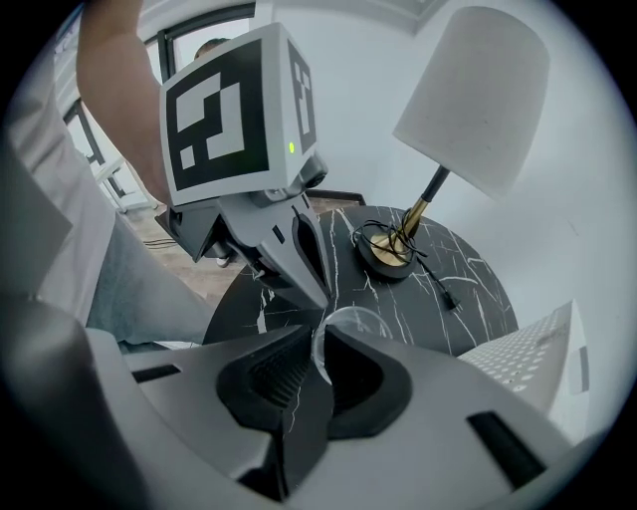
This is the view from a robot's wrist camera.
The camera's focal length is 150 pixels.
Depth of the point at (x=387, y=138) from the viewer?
1036 millimeters
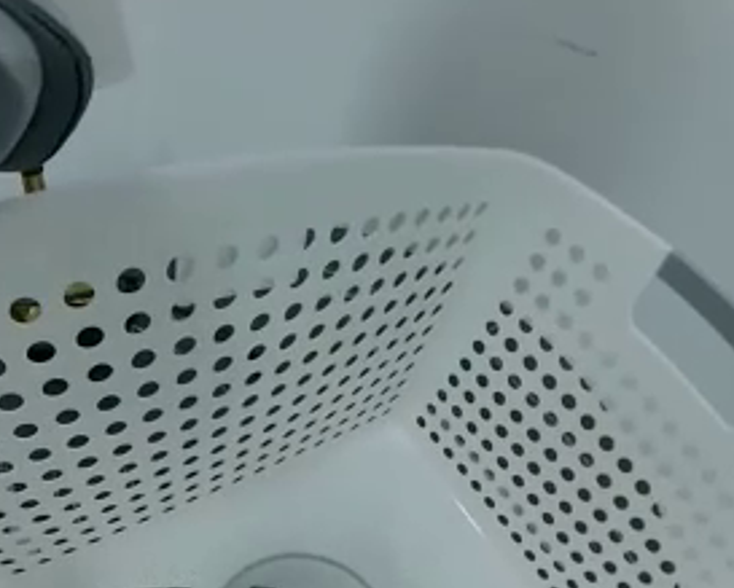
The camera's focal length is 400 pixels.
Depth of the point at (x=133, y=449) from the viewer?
142 millimeters
